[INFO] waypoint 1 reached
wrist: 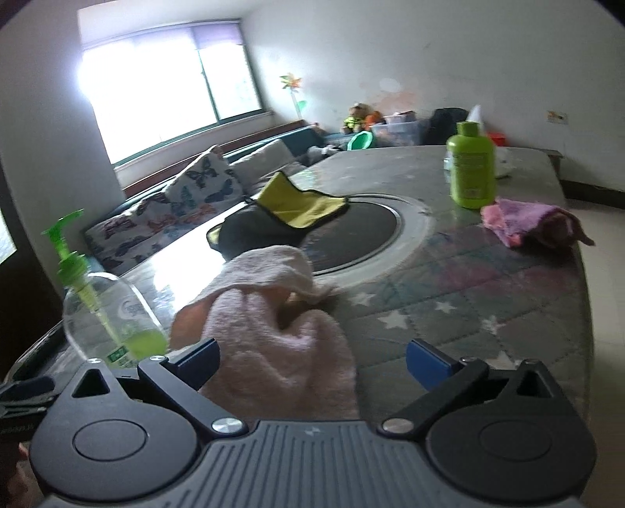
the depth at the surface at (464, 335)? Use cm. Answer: 18.8 centimetres.
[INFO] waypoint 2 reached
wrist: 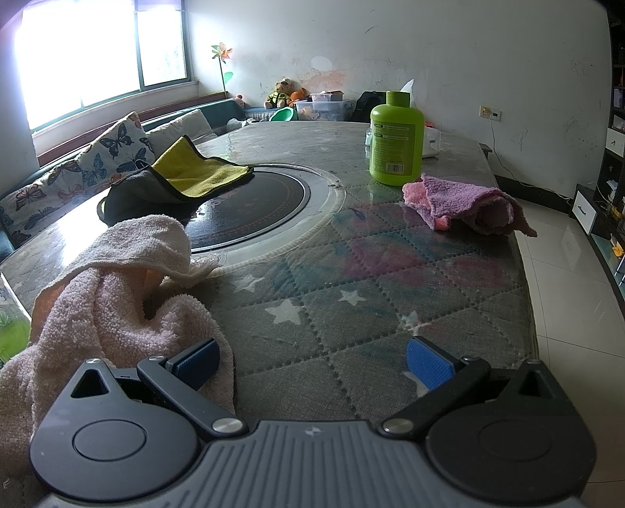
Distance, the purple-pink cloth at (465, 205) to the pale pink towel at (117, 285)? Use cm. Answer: 27.5 centimetres.
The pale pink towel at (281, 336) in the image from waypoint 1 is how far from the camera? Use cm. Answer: 19.5 centimetres.
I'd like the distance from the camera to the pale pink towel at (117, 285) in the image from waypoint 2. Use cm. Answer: 14.1 centimetres.
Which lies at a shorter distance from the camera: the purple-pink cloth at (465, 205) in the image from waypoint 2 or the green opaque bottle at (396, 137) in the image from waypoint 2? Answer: The purple-pink cloth.
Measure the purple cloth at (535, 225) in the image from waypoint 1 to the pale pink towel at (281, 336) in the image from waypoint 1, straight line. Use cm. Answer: 26.6 centimetres.
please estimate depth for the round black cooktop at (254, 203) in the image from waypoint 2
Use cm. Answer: 33.2 centimetres.
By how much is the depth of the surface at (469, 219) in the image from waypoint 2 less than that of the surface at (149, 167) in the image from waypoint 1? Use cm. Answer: 199.8 centimetres.
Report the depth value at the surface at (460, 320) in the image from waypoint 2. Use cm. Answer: 16.5 centimetres.
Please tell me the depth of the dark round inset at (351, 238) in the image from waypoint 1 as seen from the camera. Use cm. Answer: 37.8 centimetres.
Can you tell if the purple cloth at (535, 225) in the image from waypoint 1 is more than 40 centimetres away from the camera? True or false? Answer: False.
